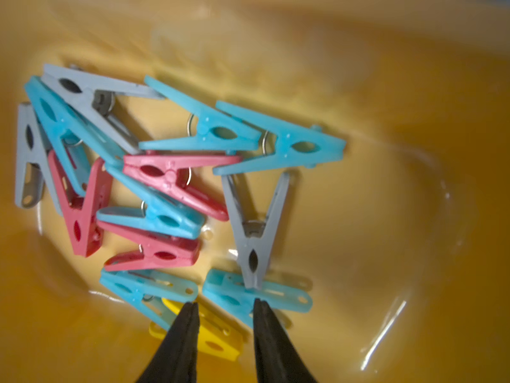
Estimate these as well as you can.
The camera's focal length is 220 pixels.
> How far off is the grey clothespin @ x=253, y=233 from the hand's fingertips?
0.035 metres
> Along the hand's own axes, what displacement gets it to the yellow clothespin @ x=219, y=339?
left 0.005 metres; down 0.038 metres; forward 0.011 metres
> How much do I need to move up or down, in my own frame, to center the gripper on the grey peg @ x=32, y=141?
up 0.059 metres
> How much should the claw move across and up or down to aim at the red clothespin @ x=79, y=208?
left 0.079 metres; up 0.029 metres
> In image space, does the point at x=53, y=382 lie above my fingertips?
no
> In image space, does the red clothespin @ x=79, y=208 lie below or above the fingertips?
above
